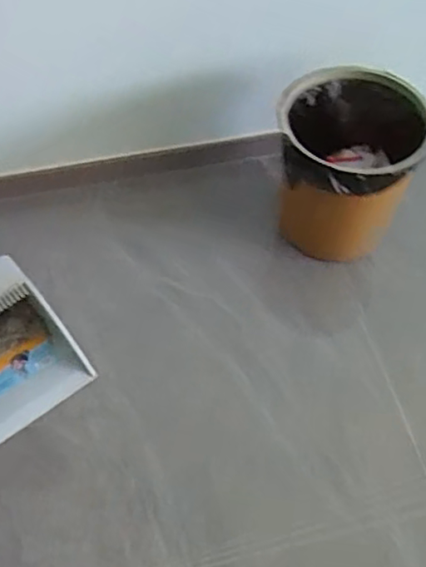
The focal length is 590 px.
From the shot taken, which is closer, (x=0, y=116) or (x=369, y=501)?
(x=369, y=501)

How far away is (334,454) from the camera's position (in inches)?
38.18

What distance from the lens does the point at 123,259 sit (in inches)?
46.77

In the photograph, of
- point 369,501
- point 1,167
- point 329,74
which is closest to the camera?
point 369,501

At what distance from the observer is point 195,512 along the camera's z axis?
0.94 m

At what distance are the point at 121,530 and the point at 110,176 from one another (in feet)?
2.35

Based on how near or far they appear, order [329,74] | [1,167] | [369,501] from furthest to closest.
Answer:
[1,167] > [329,74] > [369,501]

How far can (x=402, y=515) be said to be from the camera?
0.92 m

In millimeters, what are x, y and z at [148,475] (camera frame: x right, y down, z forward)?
(-105, 313, 973)

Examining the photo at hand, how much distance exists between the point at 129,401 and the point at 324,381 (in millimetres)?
340

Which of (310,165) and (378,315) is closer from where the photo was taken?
(310,165)

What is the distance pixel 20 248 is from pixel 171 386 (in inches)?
16.04

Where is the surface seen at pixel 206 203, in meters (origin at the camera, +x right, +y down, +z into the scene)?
(-0.013, -0.170, 1.264)

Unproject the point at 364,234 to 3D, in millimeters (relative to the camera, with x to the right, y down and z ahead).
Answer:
(305, -100, 1188)

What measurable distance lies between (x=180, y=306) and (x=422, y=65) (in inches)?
30.19

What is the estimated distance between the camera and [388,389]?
3.337ft

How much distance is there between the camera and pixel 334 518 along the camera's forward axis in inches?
36.13

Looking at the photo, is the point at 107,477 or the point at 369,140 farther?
the point at 369,140

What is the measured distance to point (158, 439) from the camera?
997 mm

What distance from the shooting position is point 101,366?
1051mm

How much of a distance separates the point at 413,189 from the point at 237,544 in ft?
2.93

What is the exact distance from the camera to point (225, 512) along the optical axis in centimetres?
93.1

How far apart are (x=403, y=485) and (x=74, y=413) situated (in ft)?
1.82
